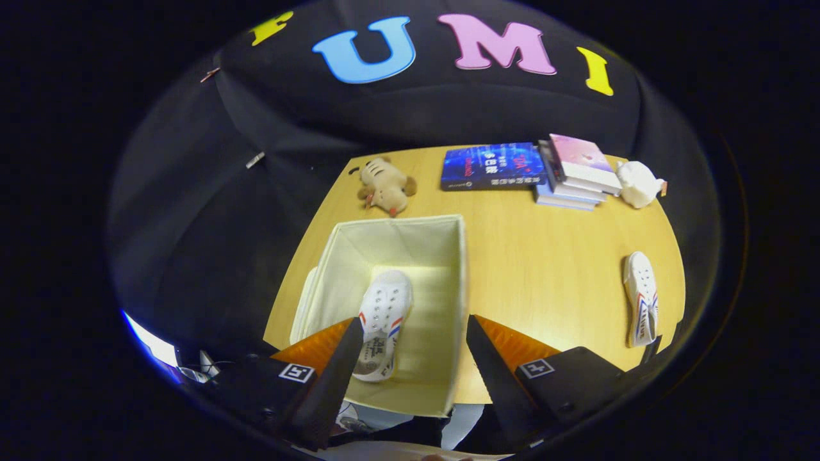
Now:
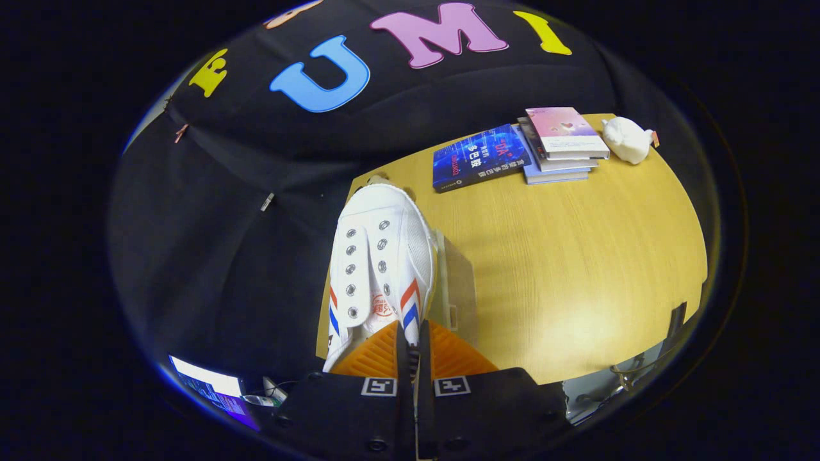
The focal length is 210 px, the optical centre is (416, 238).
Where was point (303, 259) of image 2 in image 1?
[271, 231]
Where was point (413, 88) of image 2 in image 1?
[449, 84]
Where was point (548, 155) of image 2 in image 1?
[565, 179]
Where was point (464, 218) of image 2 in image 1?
[465, 221]
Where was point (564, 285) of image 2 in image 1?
[557, 305]
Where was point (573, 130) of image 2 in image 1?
[592, 162]
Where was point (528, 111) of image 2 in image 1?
[551, 136]
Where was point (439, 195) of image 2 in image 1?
[443, 193]
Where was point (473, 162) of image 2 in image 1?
[488, 169]
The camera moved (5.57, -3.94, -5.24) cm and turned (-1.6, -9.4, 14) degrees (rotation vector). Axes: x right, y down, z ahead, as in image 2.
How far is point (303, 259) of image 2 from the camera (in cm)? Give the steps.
In image 1: (271, 231)
Lens distortion: too large to triangulate
Depth by eye ~ 97.6 cm
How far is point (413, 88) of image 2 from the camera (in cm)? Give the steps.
In image 1: (449, 84)
Lens distortion: too large to triangulate
Depth by eye ~ 53.0 cm
